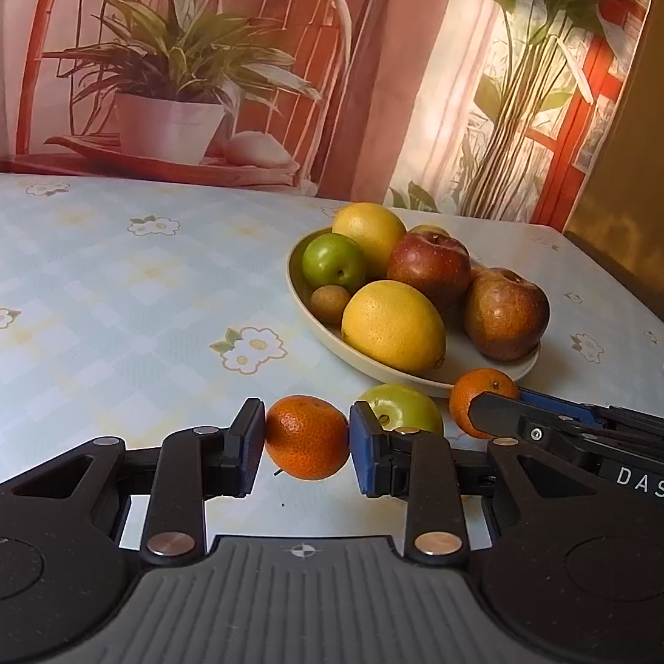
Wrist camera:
### To head to the big round apple, should the small plum move down or up in the image?
down

### Is the gripper opening of 40 mm wide enough to fit around the lemon? Return a boolean.
false

### The small plum stays put; to reach it, must the big round apple move farther from the camera or closer to it?
farther

